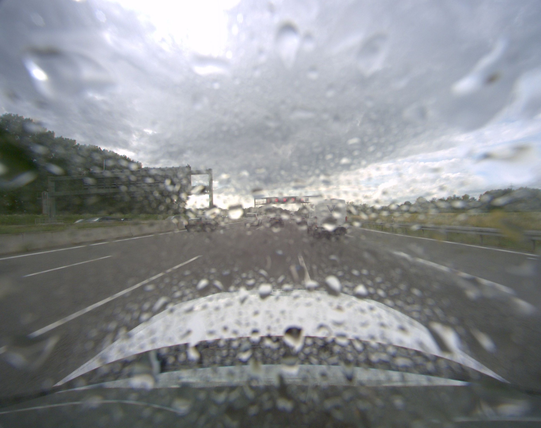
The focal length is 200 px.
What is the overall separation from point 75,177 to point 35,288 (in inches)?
1882

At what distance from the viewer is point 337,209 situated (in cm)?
1148

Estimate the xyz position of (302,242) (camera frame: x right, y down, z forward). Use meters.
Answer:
(1.54, 1.59, 11.19)

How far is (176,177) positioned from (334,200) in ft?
114

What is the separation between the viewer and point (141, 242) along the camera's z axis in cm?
1171

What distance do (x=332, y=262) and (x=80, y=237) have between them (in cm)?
1380

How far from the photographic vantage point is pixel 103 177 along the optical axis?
125 ft

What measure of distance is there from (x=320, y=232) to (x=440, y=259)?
562 centimetres

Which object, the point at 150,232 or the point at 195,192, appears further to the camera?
the point at 195,192

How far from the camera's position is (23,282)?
4897mm

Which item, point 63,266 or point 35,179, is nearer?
point 63,266

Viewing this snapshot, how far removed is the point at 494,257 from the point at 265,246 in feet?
27.8

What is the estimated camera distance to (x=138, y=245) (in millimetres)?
10629

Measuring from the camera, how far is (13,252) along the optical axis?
854 centimetres

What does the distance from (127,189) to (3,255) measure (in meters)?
34.4

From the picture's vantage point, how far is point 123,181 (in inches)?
1539

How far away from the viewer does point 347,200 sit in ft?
37.9

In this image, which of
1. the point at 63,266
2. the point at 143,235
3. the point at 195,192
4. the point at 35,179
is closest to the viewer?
the point at 63,266

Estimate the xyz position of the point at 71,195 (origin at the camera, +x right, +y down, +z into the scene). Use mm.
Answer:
(-38933, -3347, 38781)

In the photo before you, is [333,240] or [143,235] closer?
[333,240]

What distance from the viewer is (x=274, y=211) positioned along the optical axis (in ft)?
75.5

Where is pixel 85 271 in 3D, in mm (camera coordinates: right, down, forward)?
(-5354, 1632, 5749)

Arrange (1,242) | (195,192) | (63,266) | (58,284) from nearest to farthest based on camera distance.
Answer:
(58,284)
(63,266)
(1,242)
(195,192)
